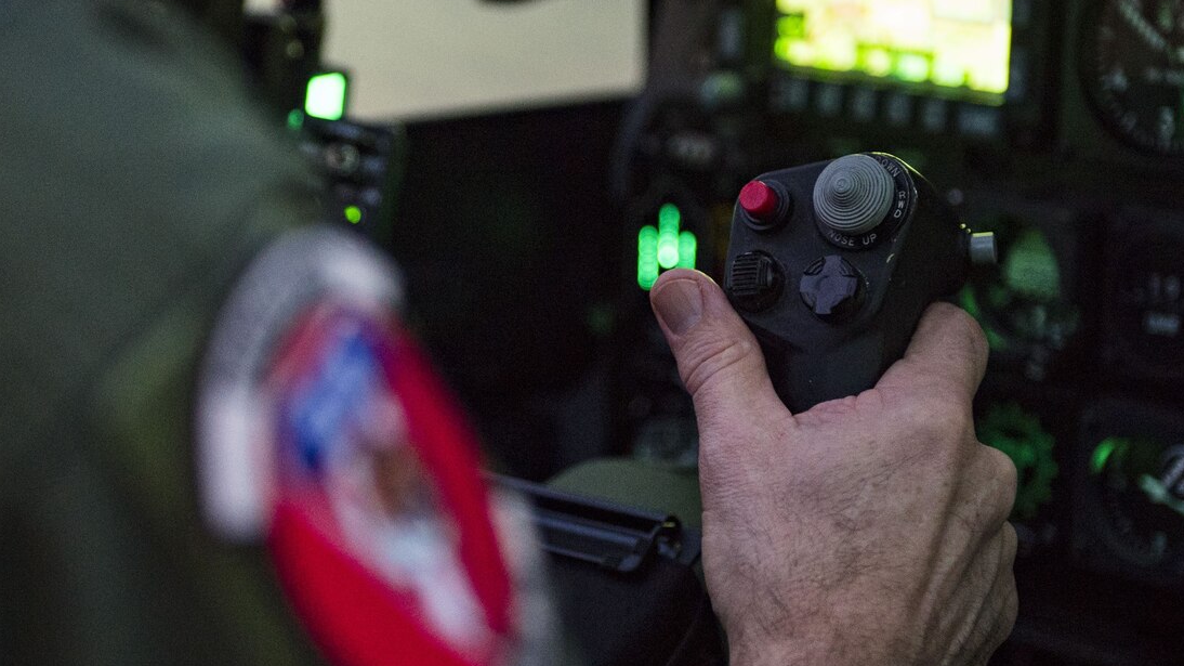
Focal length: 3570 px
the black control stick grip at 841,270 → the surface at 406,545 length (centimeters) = 31.4
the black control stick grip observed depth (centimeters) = 96.1
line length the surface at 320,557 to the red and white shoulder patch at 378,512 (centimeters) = 1.5
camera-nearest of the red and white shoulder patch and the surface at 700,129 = red and white shoulder patch
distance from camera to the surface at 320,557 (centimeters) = 66.2
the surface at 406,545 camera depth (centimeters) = 67.2
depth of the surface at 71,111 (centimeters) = 66.8
